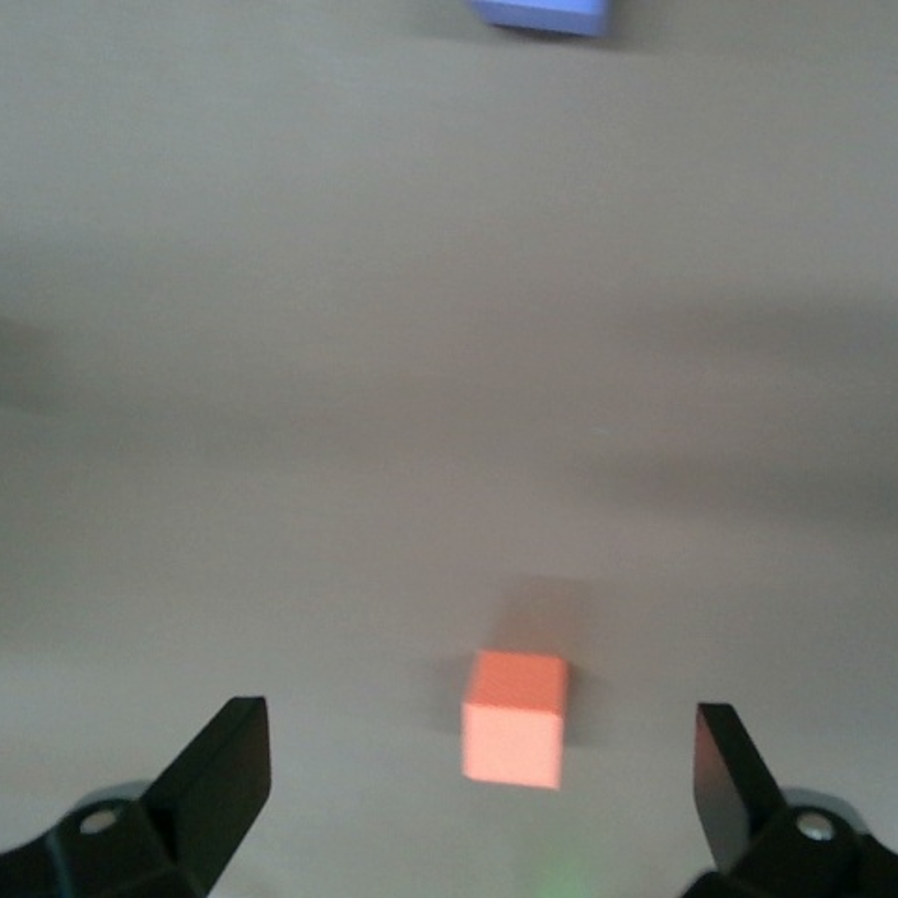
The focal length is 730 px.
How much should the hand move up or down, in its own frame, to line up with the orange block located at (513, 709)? Down: 5.7 in.
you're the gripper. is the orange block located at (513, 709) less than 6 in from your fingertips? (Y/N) N.
